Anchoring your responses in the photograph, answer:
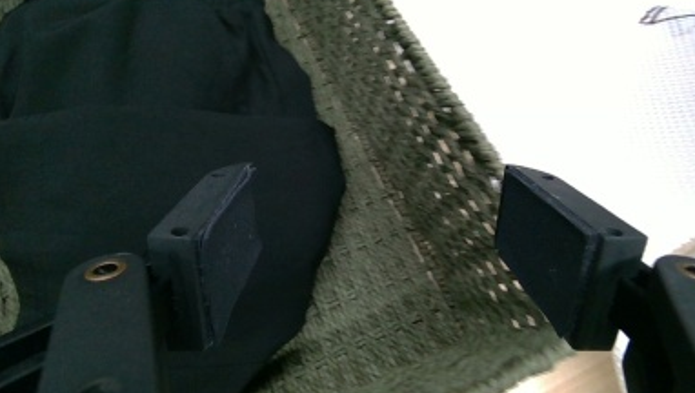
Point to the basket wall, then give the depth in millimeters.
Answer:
(404,246), 250 millimeters

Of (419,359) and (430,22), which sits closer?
(419,359)

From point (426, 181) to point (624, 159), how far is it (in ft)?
0.607

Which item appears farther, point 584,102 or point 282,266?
point 584,102

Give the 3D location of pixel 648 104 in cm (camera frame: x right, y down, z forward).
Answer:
(24.6, -7.5, 31.5)

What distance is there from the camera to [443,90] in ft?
0.573

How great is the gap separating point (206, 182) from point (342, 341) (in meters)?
0.161

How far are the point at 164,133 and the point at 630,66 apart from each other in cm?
36.6

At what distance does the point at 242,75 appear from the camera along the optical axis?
0.236m

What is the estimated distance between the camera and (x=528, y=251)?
0.093 meters

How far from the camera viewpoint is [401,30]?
187 mm

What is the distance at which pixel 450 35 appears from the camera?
1.056 ft

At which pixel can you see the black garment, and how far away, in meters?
(150, 137), 0.185 meters

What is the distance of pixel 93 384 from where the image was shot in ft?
0.168

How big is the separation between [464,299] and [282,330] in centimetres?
10.2

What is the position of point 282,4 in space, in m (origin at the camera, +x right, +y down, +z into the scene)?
(-0.052, -0.155, 0.316)

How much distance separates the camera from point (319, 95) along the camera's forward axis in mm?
287

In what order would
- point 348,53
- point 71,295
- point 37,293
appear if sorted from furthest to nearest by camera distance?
1. point 348,53
2. point 37,293
3. point 71,295

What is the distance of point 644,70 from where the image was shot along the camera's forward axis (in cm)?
32.9
